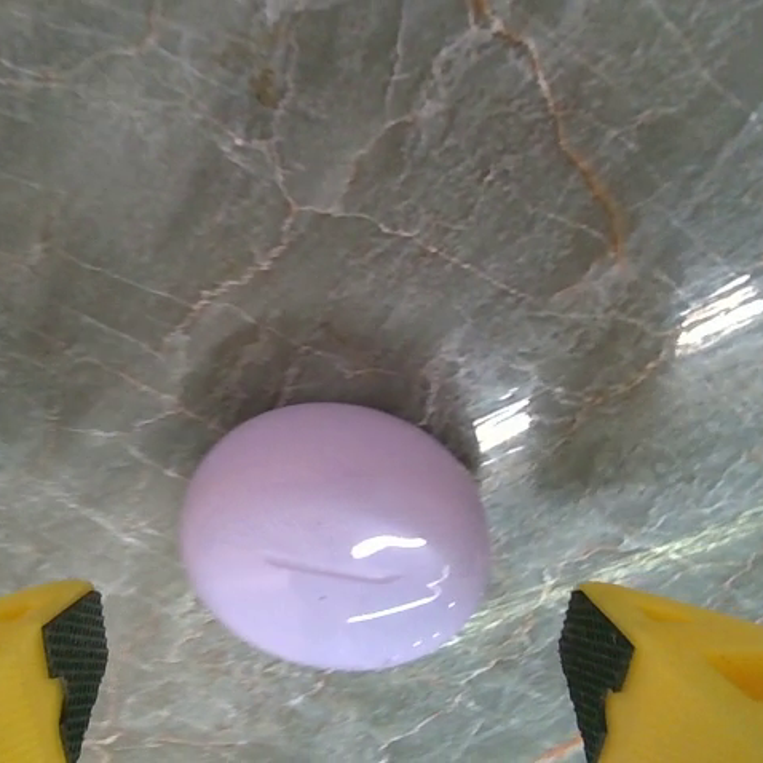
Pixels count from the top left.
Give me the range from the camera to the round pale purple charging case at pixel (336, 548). 8.8 cm
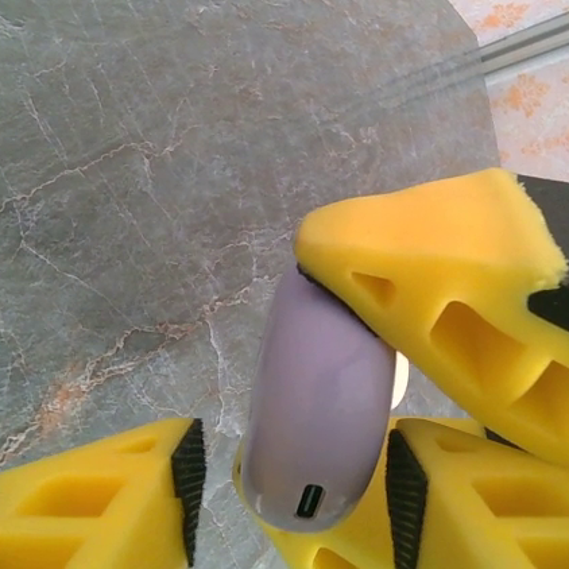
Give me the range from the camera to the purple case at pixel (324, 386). 7.4 cm
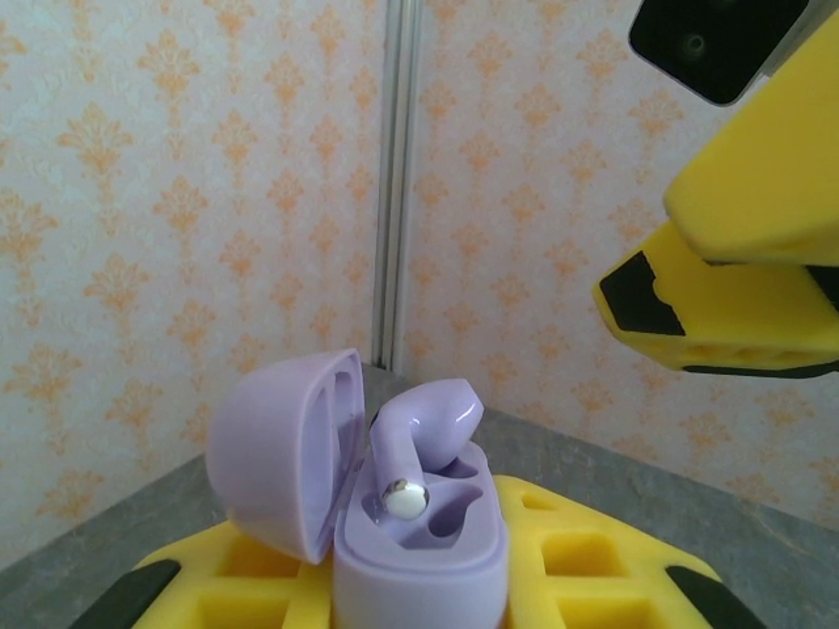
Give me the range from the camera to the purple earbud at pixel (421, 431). 8.0 cm
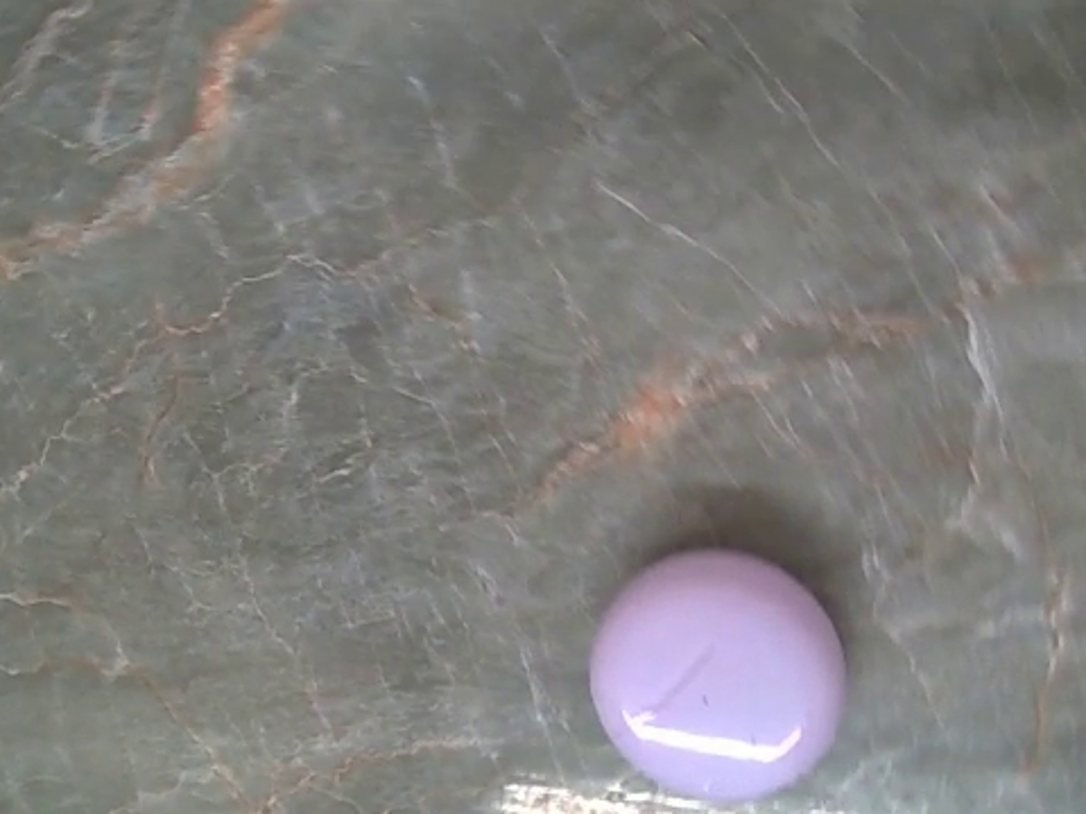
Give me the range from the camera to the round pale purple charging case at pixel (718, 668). 16.1 cm
